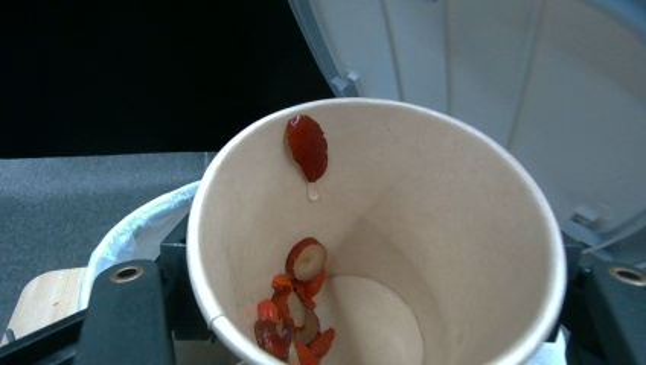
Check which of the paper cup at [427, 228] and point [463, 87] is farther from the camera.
Point [463, 87] is further away.
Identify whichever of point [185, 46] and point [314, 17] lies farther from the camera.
Point [185, 46], it's more distant.
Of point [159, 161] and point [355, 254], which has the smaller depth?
Should be point [355, 254].
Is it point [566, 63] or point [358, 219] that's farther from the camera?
Point [358, 219] is more distant.
